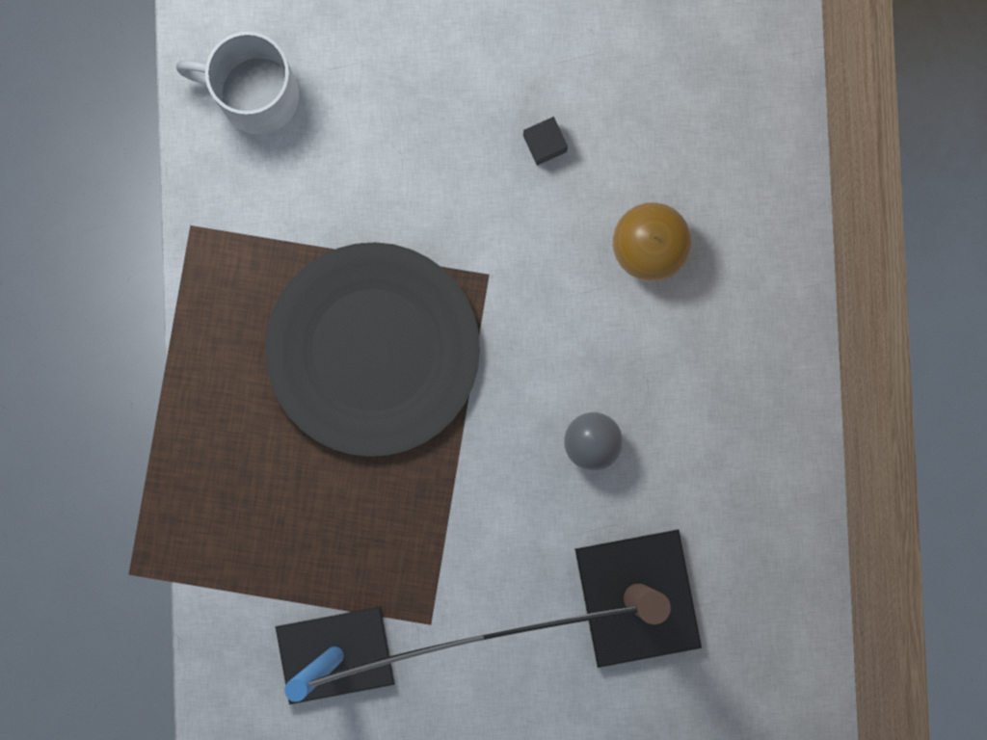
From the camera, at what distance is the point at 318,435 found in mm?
2085

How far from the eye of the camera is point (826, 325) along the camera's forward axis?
2.108 meters

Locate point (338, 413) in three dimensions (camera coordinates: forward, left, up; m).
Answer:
(2.093, 0.156, -0.044)

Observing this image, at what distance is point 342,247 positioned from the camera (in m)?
2.097

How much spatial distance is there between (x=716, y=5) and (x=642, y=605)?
0.647 m

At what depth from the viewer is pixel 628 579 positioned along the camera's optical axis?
6.809 ft

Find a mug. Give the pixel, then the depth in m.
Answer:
(248, 82), 2.121 m

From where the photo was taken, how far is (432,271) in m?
2.097

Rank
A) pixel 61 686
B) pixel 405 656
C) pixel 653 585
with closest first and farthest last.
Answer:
pixel 405 656, pixel 653 585, pixel 61 686

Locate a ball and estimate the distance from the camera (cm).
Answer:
(593, 441), 204.1 cm

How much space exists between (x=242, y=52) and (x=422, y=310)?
1.035 feet

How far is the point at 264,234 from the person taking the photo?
2.115 meters

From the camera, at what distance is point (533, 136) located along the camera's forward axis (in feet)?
6.847

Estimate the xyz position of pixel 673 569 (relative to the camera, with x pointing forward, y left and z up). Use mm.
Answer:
(2076, -179, -199)

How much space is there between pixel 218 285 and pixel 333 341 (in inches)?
5.13

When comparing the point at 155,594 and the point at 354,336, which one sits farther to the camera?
the point at 155,594

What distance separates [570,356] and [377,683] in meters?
0.380

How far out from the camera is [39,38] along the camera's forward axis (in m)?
3.071

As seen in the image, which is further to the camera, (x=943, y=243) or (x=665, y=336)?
(x=943, y=243)
